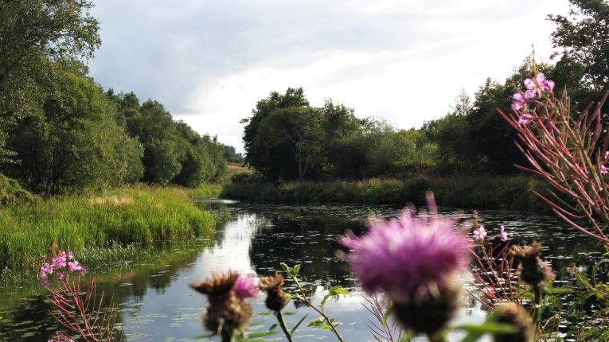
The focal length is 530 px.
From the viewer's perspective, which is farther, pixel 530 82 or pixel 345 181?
pixel 345 181

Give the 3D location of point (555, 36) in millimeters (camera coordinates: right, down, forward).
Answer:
(9865, -5266, 21618)

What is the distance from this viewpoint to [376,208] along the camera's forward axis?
2327cm

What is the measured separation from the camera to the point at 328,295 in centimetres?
164

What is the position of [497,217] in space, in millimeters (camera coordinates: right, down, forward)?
(6001, 1470, 16595)

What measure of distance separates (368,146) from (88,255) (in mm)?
24633

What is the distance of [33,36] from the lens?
54.6 feet

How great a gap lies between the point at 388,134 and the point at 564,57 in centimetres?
1364

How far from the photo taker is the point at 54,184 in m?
21.7

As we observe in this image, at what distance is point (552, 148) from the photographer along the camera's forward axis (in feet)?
4.59

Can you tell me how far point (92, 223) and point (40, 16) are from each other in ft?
24.0

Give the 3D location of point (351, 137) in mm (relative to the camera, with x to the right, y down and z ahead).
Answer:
(3090, -2130, 35540)

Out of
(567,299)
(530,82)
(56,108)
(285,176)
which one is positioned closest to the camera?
(530,82)

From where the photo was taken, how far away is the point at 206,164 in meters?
58.2

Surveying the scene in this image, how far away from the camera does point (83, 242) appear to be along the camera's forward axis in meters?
11.6

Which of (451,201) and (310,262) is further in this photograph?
(451,201)

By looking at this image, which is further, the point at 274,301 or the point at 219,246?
the point at 219,246

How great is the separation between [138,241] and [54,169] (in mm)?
10367

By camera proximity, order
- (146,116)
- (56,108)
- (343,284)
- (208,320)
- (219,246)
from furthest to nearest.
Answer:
(146,116) > (56,108) > (219,246) > (343,284) > (208,320)

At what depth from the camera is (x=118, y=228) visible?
43.3ft

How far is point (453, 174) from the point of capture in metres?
26.9

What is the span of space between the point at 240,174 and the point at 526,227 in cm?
3440

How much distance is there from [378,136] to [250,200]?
31.4 feet
